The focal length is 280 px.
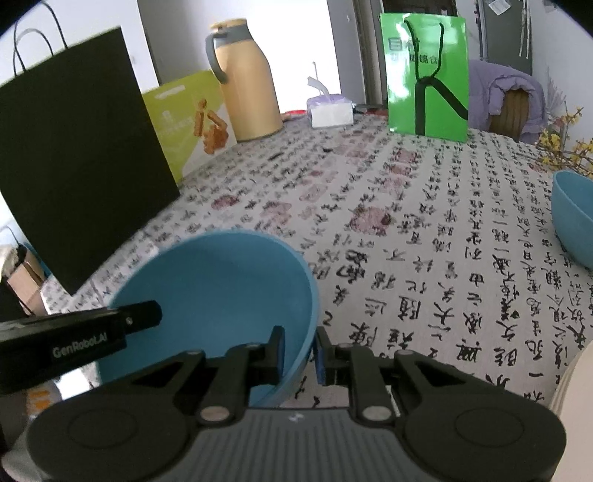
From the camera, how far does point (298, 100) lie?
2.817 meters

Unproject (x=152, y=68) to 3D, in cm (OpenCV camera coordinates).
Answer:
(-149.3, -205.8, 198.5)

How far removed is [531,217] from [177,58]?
460.0cm

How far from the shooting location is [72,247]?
30.6cm

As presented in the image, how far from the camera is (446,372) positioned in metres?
0.070

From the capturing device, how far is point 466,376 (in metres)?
0.066

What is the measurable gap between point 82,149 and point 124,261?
7.27 inches

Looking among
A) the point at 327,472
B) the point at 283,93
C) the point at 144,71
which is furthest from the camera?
the point at 283,93

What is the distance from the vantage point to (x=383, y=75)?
358.9cm

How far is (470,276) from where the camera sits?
235 mm

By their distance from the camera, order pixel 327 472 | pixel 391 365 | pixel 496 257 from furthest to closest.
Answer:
pixel 496 257 → pixel 391 365 → pixel 327 472

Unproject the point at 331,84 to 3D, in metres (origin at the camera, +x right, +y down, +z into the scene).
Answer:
(0.366, -1.986, 2.503)

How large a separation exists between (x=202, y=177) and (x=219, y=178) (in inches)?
2.09

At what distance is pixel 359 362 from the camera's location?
84mm

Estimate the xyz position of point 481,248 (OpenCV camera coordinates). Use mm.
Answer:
(205, -21, 257)

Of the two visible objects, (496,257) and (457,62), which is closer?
(496,257)

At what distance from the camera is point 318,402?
0.181 m

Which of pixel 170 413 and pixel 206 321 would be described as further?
pixel 206 321

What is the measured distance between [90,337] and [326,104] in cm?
67.0

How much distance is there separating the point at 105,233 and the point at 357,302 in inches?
14.99

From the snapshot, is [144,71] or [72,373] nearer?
[72,373]

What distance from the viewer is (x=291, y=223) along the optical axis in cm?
34.3

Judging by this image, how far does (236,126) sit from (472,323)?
0.649 metres
